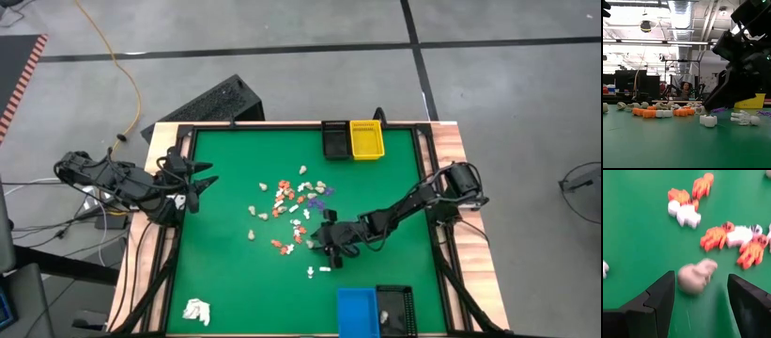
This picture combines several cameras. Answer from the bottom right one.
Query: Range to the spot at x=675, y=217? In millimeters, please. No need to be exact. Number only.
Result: 158
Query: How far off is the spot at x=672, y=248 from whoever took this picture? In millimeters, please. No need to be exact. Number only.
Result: 142
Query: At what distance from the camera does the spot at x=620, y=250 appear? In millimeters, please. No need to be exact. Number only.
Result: 139
